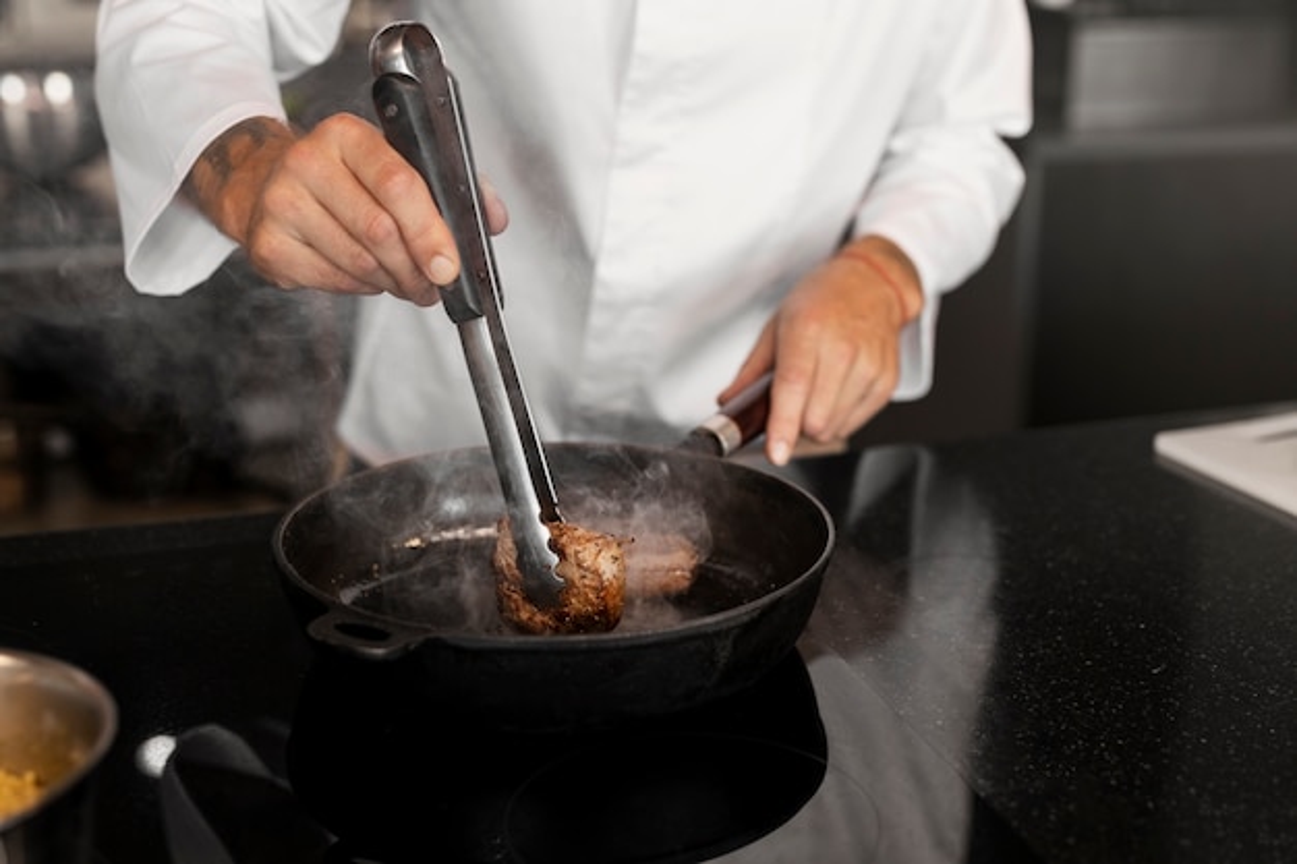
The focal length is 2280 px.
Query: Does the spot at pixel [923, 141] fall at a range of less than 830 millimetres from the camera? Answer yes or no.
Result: no
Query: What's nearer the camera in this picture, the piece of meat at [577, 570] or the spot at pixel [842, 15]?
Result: piece of meat at [577, 570]
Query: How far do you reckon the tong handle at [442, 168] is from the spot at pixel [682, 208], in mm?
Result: 385
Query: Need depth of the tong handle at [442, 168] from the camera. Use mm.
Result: 1093
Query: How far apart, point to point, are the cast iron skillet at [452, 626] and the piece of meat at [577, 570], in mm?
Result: 80
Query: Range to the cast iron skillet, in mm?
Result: 1133
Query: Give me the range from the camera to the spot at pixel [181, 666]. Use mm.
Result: 1129
